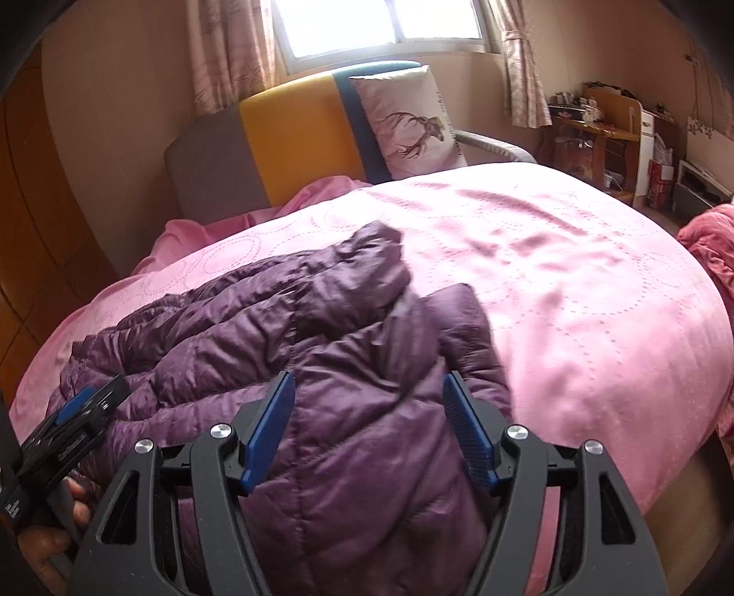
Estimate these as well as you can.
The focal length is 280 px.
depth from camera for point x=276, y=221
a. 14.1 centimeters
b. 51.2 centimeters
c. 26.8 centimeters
b

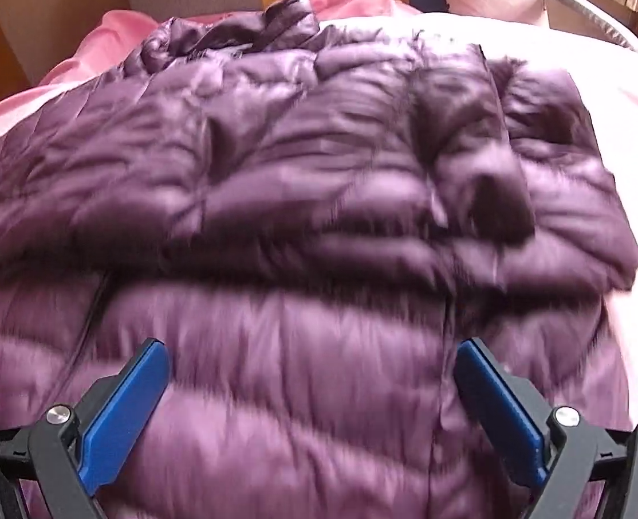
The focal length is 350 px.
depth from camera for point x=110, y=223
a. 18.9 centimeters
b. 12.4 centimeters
b

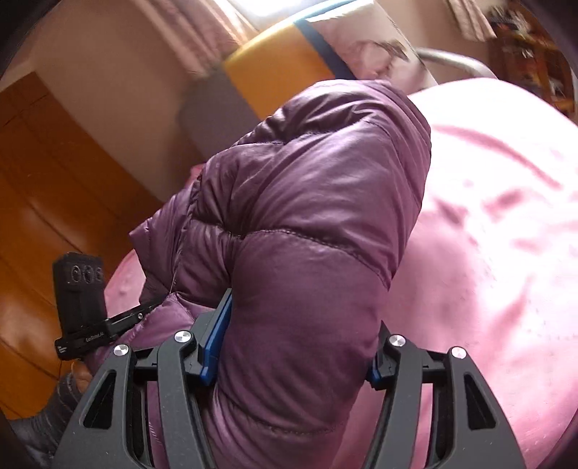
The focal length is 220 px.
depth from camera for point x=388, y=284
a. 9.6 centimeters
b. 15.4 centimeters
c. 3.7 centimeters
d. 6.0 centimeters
a

